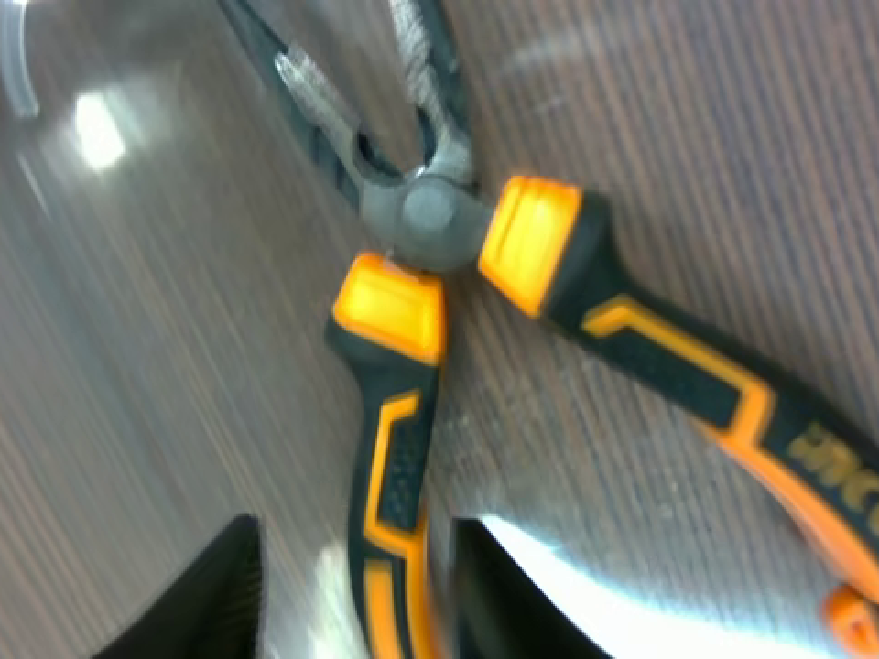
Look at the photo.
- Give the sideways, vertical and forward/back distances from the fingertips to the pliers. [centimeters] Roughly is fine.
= 3 to the right; 5 up; 1 forward
